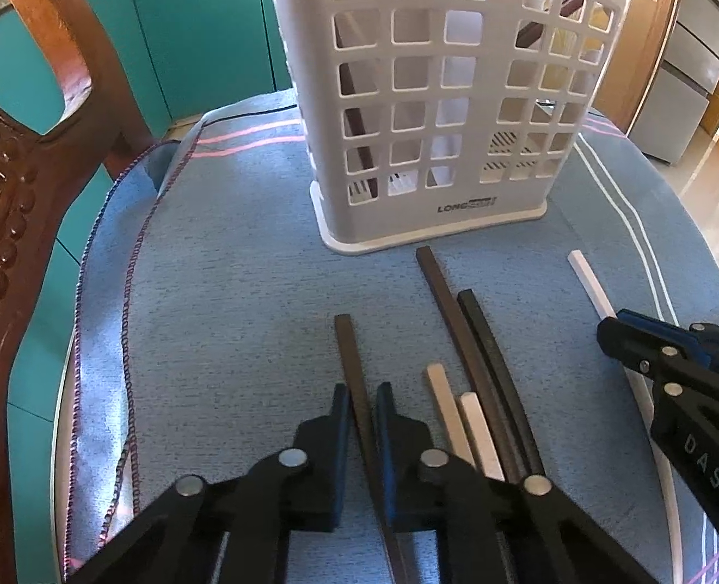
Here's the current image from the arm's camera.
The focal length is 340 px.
The extra depth of the surface at (303, 209) over the surface at (222, 423) is 60 millimeters.
A string stretched from the white perforated utensil holder at (451, 103) to the surface at (539, 63) would measure 40 millimeters.
The straight-line distance between the surface at (566, 211) and the surface at (303, 209) is 154 millimeters.
